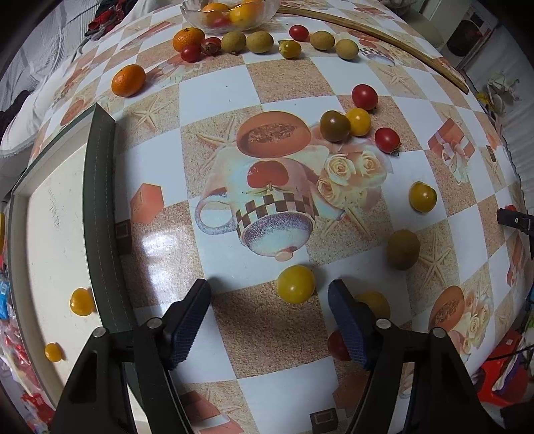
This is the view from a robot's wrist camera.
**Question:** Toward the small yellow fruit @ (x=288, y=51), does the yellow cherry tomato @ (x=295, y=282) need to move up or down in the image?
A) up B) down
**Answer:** A

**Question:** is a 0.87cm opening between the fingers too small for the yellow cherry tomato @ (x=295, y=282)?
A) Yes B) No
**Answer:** A

